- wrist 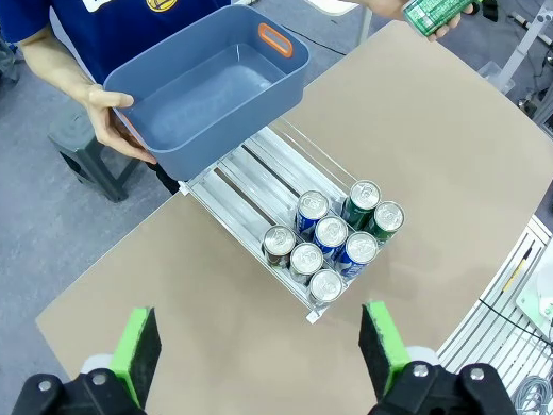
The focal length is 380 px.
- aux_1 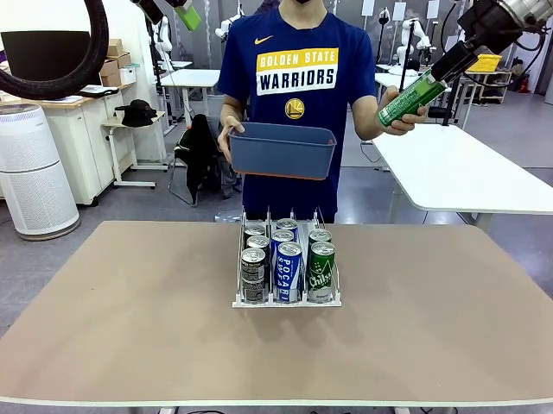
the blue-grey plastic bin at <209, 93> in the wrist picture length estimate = 29.5 cm
